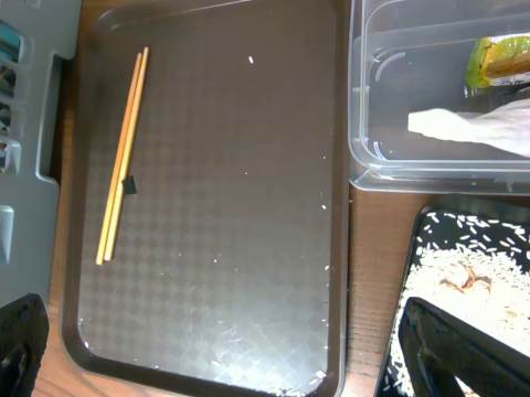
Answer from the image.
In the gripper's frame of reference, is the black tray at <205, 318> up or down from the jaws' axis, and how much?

180 mm down.

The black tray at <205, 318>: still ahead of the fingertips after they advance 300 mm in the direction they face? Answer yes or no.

no

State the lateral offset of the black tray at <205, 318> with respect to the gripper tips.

14 mm left.

